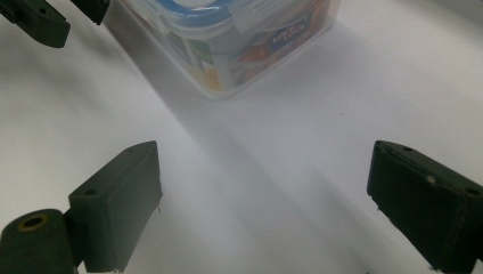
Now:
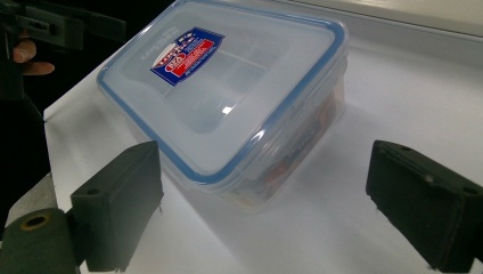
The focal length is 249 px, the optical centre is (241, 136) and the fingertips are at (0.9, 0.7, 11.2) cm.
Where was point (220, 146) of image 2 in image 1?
out of view
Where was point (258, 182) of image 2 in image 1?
[238, 52]
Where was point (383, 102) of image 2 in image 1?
[371, 26]
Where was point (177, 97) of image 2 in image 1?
out of view
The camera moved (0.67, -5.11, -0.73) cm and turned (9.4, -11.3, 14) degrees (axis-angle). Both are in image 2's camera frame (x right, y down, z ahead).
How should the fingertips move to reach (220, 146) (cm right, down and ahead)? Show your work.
In image 1: out of view, so can't triangulate
Depth ≈ 12.5 cm
Right of the camera = (x - centre x) · depth / focal length = (220 - 241) · 12.5 / 249 = -1.1 cm
Down from the camera = (y - centre y) · depth / focal length = (146 - 136) · 12.5 / 249 = 0.5 cm
From the fingertips = (right, down, depth) - fingertips = (-1.1, 0.5, 12.5) - (0.9, 0.7, 11.2) = (-2.0, -0.2, 1.3) cm
Would the fingertips close on that exact spot? maybe
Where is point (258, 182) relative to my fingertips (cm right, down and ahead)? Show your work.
In image 1: (238, 52)
Lens distortion: small
Without the rotation = (238, 52) rotated by (-9.4, 11.3, -14) degrees = (271, 92)
Parallax in y = 92 - 182 = -90 px
Pixels from centre = 92 - 136 = -44 px
Depth = (focal length · move down - pixels from centre · move ahead) / parallax = (249 · (-5.11) - (-44) · (-0.73)) / (-90) = (-1272.39 - 32.12) / (-90) = -1304.51 / (-90) = 14.5 cm
Right of the camera = (x - centre x) · depth / focal length = (258 - 241) · 14.5 / 249 = 1.0 cm
Down from the camera = (y - centre y) · depth / focal length = (182 - 136) · 14.5 / 249 = 2.7 cm
From the fingertips = (right, down, depth) - fingertips = (1.0, 2.7, 14.5) - (0.9, 0.7, 11.2) = (0.1, 2.0, 3.3) cm
Would the fingertips close on that exact spot? no
